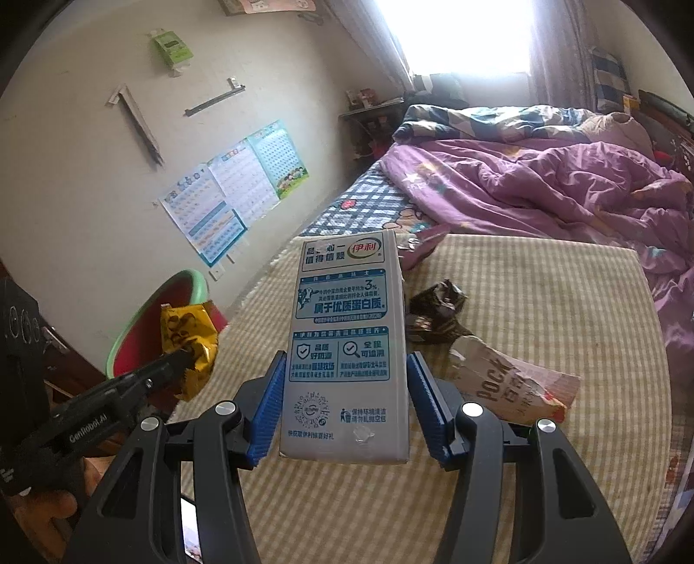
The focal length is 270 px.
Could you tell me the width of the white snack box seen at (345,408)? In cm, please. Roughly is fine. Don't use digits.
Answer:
five centimetres
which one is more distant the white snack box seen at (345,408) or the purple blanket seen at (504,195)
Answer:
the purple blanket
